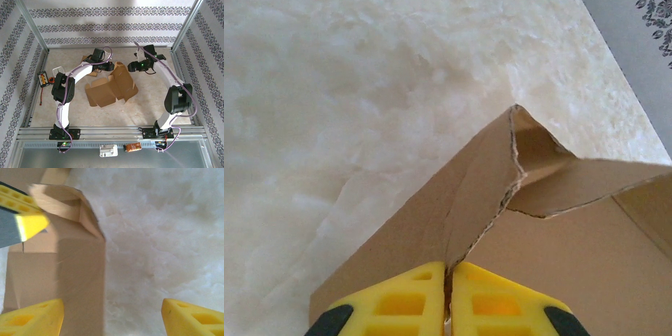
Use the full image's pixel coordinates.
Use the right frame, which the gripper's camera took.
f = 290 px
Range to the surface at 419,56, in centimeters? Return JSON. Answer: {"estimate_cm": 26.4}
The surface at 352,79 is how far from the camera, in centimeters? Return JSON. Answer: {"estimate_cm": 22.4}
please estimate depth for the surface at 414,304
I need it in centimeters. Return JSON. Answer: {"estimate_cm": 7.1}
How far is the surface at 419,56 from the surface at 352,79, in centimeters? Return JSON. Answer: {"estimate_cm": 7.1}
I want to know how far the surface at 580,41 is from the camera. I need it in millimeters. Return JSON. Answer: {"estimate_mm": 432}
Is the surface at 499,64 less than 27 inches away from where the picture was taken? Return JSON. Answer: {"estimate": true}
